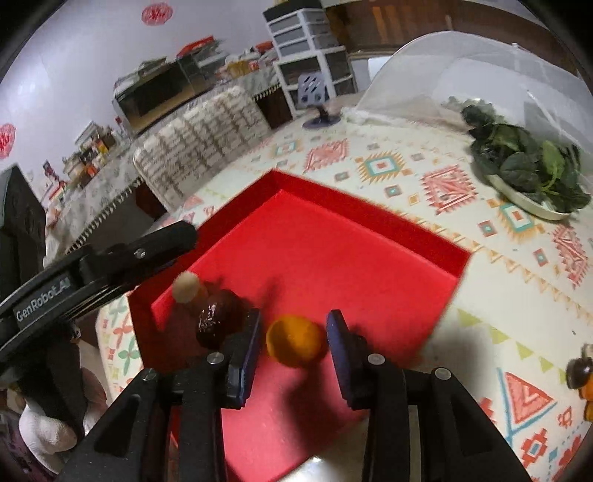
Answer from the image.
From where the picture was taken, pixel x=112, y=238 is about 48.0 in away.
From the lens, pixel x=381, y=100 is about 12.8 in away.
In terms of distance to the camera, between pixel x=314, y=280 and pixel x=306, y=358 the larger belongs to pixel x=314, y=280.
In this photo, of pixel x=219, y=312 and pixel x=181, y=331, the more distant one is pixel x=181, y=331.
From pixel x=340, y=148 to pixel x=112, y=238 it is 63.7 in.
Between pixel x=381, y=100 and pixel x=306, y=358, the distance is 16.9 in.
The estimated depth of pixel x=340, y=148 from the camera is 12.5 in.
